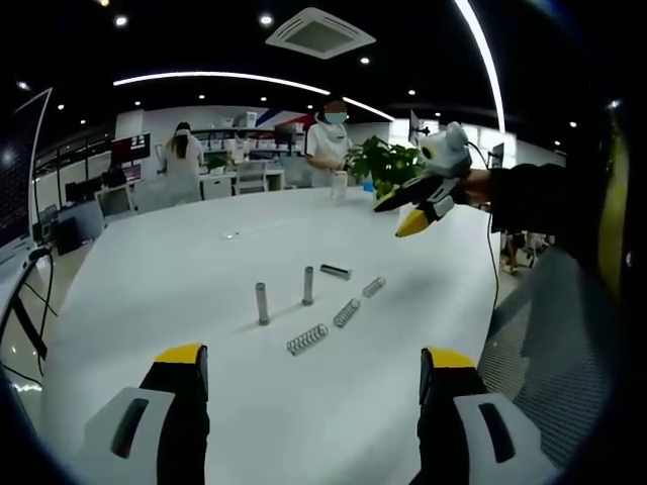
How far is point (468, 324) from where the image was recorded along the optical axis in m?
0.257

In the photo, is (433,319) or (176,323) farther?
(433,319)

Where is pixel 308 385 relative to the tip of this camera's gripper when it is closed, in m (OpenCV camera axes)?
(-0.014, 0.077, 0.067)

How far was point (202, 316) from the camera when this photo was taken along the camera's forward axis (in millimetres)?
257

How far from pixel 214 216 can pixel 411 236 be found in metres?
0.686

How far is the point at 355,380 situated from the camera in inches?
7.46

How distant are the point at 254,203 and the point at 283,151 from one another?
4430 millimetres

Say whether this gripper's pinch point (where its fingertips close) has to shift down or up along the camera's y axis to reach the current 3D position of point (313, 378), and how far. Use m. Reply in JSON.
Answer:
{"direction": "down", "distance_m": 0.073}

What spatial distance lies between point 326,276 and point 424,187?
233 millimetres

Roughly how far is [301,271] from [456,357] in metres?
0.331

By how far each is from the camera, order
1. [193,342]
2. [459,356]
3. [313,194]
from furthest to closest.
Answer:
[313,194]
[193,342]
[459,356]

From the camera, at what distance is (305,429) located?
0.136 meters

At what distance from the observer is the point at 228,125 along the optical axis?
4472mm

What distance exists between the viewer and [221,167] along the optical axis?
315.9 cm

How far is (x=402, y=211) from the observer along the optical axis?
93.4 centimetres

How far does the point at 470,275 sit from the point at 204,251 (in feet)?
2.031

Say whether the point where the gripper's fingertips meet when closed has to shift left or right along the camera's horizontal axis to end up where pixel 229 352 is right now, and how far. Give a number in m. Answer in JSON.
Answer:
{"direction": "left", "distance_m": 0.106}

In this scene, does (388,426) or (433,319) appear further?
(433,319)

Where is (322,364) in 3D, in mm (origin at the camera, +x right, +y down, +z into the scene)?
(4, 124, 208)

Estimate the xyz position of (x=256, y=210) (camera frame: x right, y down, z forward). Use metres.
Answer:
(-0.245, -0.152, 0.797)

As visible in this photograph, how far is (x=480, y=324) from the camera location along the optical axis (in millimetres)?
252

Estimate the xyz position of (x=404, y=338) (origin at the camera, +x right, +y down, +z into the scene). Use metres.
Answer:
(0.110, 0.115, 0.243)

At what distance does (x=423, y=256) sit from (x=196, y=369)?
51.9 centimetres

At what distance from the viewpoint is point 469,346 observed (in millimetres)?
218

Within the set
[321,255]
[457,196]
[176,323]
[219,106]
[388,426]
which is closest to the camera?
[388,426]

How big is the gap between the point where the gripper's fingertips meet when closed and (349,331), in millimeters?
153
